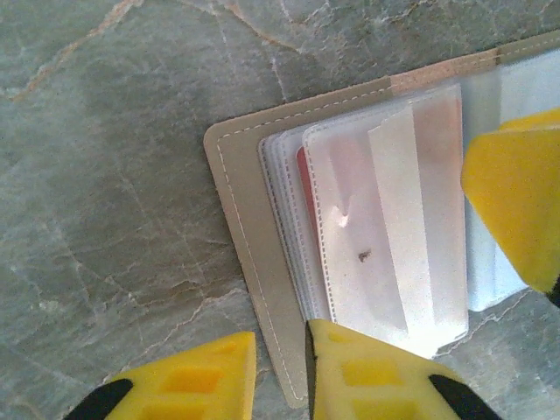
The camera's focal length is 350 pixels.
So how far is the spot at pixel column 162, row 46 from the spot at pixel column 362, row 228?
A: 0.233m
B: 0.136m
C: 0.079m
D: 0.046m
C
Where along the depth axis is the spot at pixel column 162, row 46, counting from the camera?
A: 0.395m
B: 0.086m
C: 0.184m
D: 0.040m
B
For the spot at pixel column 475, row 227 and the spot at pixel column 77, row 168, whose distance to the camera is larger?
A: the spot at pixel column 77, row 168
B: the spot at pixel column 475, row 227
B
